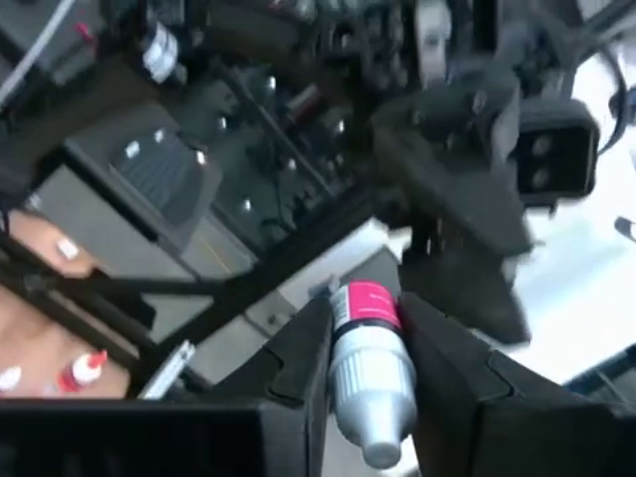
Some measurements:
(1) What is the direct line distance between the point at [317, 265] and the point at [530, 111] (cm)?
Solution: Approx. 321.6 cm.
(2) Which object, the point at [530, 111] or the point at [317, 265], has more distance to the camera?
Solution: The point at [317, 265].
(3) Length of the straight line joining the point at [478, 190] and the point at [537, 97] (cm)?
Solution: Approx. 12.9 cm.
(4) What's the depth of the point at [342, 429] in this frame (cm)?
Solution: Approx. 7.9 cm.
